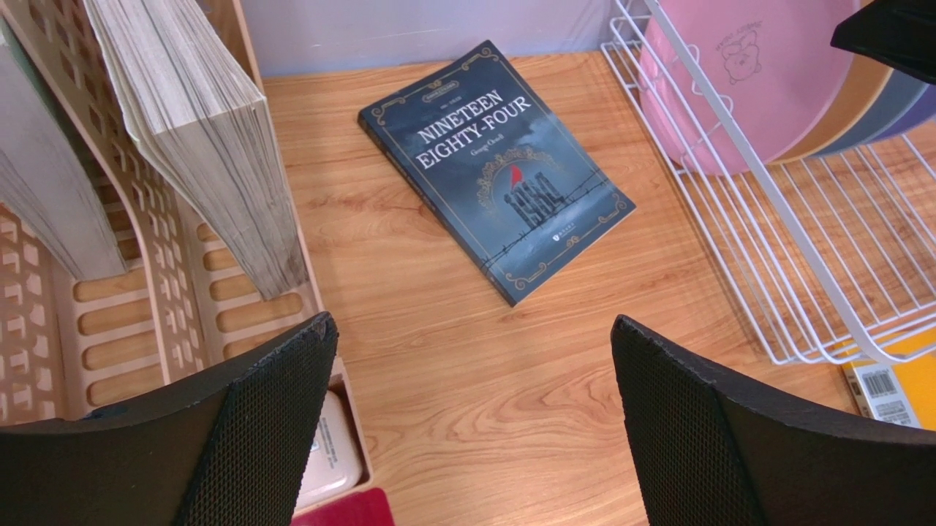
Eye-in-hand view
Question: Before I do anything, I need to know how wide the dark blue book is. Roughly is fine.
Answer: 21 cm

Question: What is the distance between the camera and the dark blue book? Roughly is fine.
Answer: 41 cm

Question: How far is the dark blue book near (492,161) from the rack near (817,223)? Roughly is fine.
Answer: 36 cm

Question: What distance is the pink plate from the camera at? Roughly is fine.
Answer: 39 cm

